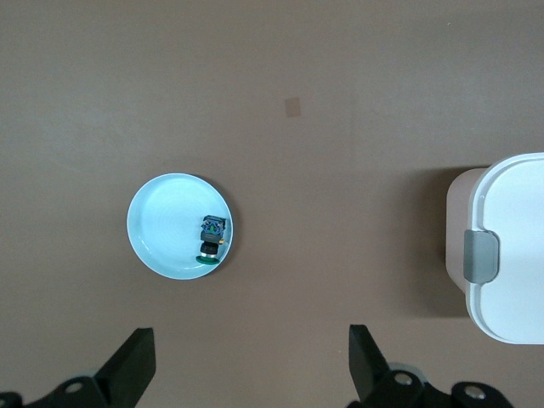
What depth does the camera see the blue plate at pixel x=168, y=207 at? 57.2 centimetres or so.
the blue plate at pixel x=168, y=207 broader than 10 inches no
